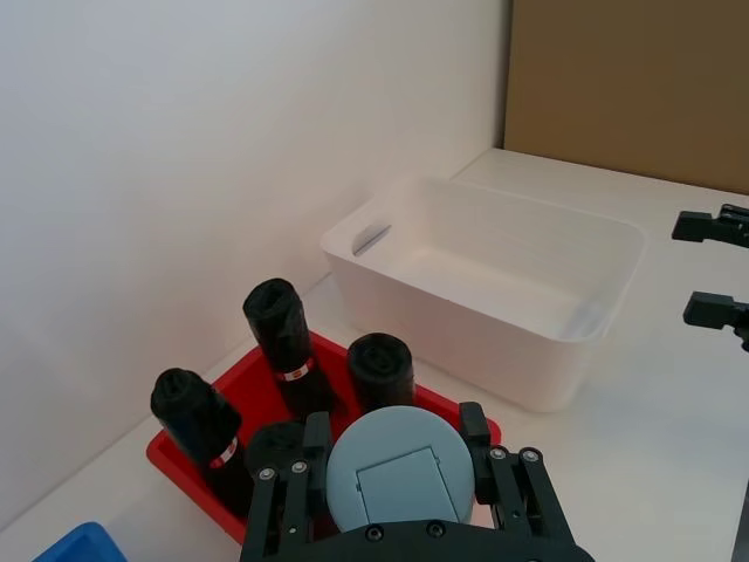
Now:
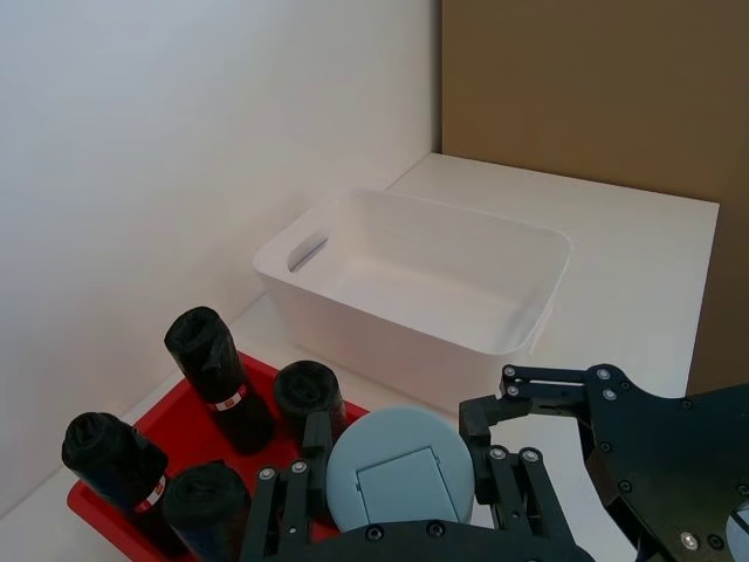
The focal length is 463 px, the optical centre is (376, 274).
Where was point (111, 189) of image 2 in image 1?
[195, 165]
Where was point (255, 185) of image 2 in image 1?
[324, 170]
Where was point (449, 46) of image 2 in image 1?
[518, 38]
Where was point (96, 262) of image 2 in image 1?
[177, 234]
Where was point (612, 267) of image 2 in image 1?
[685, 267]
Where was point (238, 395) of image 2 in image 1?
[305, 367]
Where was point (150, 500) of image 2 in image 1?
[223, 457]
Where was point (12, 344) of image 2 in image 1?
[102, 305]
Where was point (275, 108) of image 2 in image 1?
[346, 95]
